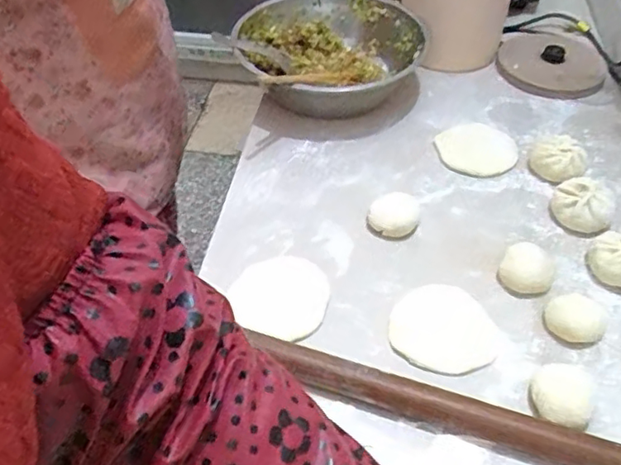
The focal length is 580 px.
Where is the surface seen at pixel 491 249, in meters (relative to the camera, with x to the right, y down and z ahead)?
(0.199, 0.019, 0.642)

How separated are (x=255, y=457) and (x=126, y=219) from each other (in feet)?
0.397

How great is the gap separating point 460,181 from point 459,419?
1.045 feet

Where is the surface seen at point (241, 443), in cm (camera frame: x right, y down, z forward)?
(-3.1, 9.5, 26.5)

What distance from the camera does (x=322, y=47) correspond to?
0.909 m

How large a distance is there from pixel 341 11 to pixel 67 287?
794 mm

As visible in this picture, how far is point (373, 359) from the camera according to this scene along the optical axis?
0.544 metres

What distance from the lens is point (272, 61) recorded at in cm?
82.2

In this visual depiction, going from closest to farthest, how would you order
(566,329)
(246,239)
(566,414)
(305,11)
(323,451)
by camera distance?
(323,451), (566,414), (566,329), (246,239), (305,11)

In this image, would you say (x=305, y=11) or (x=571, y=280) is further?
(x=305, y=11)

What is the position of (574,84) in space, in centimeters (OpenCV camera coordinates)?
(38.4, -21.6, 84.8)

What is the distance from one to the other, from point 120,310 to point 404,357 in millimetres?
375

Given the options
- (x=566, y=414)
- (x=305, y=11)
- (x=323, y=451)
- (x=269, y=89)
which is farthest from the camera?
(x=305, y=11)

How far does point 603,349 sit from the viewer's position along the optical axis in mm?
557

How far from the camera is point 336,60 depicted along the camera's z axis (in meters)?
0.889

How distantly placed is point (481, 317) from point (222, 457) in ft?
1.262

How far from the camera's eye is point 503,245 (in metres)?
0.647

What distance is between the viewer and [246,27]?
0.842 m

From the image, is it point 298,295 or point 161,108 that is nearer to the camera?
point 298,295

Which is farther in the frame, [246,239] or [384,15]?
[384,15]

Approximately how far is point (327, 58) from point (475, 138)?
0.881ft

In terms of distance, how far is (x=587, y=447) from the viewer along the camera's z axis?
0.475 meters

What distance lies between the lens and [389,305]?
23.11 inches
